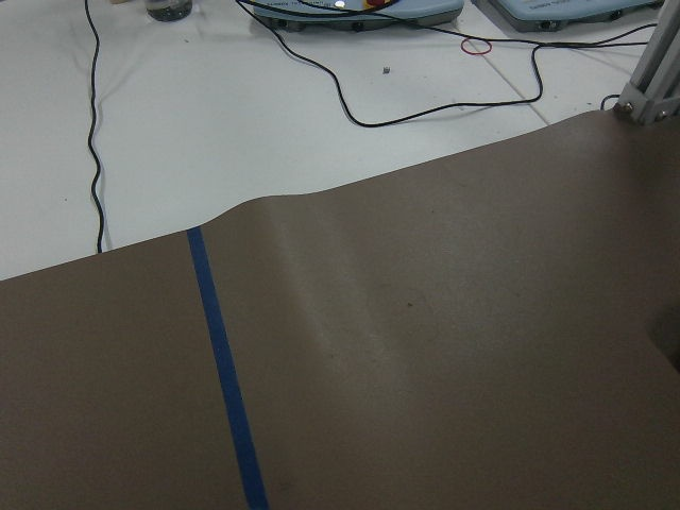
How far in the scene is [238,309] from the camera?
32.1 cm

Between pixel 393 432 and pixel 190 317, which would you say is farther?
pixel 190 317

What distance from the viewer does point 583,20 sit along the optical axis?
707 mm

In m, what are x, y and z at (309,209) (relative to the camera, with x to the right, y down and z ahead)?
(-0.023, -0.036, 0.370)

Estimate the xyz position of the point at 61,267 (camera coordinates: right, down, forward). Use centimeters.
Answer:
(-19.5, 0.7, 34.5)

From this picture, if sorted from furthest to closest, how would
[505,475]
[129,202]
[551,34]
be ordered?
1. [551,34]
2. [129,202]
3. [505,475]

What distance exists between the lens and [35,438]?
276 mm

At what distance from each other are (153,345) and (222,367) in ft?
0.156

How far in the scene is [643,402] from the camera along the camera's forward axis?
27.7 cm

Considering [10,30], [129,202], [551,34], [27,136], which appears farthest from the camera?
[10,30]

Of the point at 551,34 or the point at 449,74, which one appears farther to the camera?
the point at 551,34

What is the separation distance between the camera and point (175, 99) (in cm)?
62.7

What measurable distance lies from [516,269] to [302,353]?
15.4 cm

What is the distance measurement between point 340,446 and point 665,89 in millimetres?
364

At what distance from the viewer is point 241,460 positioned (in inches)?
10.47

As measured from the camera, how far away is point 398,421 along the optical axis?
0.904 ft

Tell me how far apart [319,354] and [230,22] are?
0.614 m

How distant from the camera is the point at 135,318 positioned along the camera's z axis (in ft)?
1.049

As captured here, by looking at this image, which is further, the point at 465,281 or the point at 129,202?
the point at 129,202

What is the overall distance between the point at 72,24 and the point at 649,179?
79.3cm

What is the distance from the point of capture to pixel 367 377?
291 millimetres

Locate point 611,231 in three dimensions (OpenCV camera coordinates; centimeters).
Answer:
(19.2, -1.9, 35.0)

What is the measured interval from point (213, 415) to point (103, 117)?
474 mm
